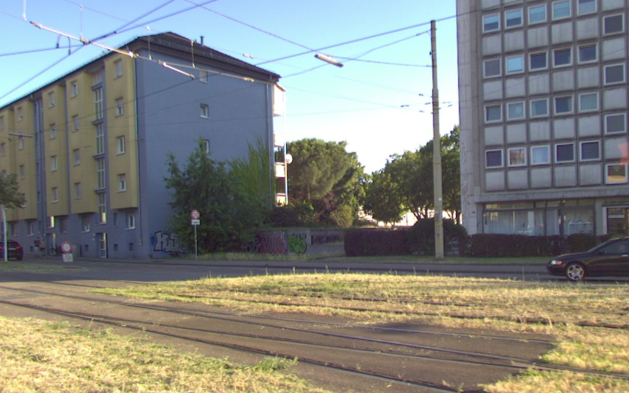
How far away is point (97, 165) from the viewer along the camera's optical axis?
46.6 meters

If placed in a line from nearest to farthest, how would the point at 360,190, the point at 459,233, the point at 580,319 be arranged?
the point at 580,319 → the point at 459,233 → the point at 360,190

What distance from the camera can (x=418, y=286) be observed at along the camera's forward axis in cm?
1312

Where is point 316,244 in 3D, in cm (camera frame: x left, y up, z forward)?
(-14, -331, 3774)

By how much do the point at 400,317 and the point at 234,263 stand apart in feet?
76.5

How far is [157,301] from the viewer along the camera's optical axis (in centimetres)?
1261

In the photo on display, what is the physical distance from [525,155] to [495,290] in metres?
24.5

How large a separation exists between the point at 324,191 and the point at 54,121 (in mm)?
24854

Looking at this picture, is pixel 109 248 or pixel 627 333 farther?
pixel 109 248

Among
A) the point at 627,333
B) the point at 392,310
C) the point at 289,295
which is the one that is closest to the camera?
the point at 627,333

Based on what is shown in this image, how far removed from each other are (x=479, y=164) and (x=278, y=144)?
2057 cm

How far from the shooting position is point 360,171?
67955 mm

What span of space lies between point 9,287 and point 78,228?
32001mm

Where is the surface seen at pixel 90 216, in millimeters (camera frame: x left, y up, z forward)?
(18645, -1679, 46590)

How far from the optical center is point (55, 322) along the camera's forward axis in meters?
9.32

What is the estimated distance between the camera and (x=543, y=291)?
37.3 ft

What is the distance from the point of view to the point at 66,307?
12.0 m

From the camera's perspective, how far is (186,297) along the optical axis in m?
13.4

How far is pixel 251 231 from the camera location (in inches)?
1552

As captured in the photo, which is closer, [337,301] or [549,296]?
[549,296]

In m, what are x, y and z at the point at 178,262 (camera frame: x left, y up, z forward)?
(8.79, -4.19, 35.55)

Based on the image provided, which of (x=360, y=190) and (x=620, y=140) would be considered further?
(x=360, y=190)

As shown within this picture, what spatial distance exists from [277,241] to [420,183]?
807 inches
